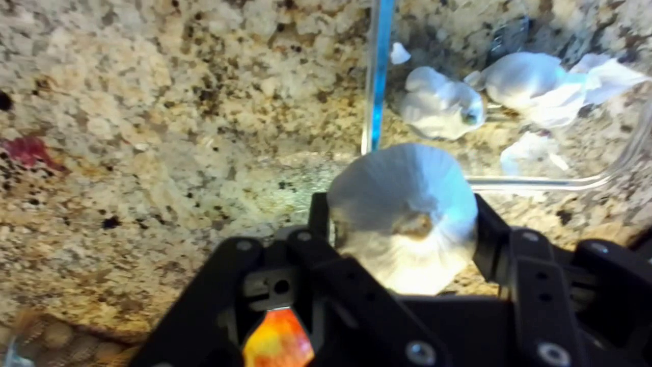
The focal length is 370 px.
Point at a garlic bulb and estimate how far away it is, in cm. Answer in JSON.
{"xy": [401, 199], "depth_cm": 12.9}
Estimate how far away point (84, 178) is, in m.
0.29
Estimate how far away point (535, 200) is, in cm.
31.7
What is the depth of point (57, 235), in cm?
32.1
